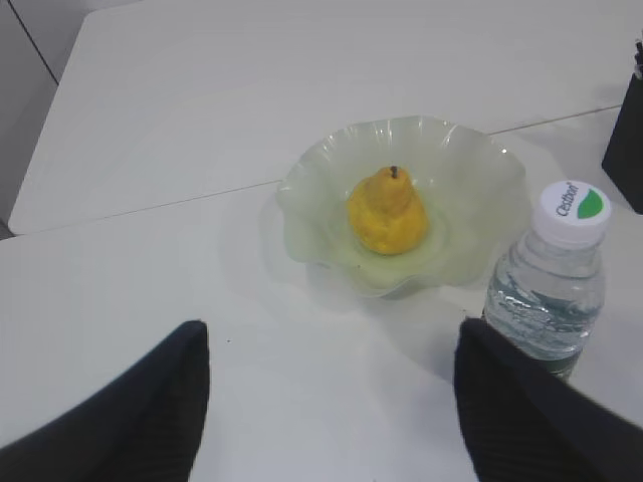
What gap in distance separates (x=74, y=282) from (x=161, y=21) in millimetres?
572

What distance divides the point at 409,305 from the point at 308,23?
555mm

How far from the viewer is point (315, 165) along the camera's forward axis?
481mm

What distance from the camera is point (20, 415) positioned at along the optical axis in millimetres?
391

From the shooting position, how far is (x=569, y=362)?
0.945ft

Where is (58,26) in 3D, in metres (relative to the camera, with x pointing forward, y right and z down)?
(0.962, -0.507, -0.383)

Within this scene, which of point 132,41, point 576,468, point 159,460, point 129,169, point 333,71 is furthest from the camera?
point 132,41

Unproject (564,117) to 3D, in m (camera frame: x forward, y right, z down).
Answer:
(0.556, 0.270, -0.119)

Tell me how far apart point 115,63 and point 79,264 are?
42.2cm

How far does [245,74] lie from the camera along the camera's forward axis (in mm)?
711

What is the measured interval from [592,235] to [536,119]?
371 mm

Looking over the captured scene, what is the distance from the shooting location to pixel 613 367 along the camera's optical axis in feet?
1.17

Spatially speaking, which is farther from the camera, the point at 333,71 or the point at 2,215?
the point at 2,215

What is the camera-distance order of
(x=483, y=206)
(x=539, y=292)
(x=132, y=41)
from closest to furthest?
(x=539, y=292) < (x=483, y=206) < (x=132, y=41)

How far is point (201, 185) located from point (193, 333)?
46.5cm

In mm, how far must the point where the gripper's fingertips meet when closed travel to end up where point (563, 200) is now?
165

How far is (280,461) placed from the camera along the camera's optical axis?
0.34 meters

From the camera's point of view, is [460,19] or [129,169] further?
[460,19]

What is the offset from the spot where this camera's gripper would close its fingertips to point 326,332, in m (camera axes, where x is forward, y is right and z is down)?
(0.285, 0.001, 0.057)

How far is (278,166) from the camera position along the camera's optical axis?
1.843 feet

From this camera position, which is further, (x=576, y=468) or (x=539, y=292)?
(x=539, y=292)

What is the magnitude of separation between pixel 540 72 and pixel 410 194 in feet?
1.09

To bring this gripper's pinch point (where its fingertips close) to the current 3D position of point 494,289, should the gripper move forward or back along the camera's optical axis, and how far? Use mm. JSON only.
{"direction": "forward", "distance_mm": 164}

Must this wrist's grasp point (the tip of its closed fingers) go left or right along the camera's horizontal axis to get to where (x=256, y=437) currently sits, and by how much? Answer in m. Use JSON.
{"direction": "left", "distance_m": 0.049}

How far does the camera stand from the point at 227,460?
1.136 feet

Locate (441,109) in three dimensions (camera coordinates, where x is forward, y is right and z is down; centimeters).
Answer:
(59.4, 14.3, -13.8)

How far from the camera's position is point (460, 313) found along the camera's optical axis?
402mm
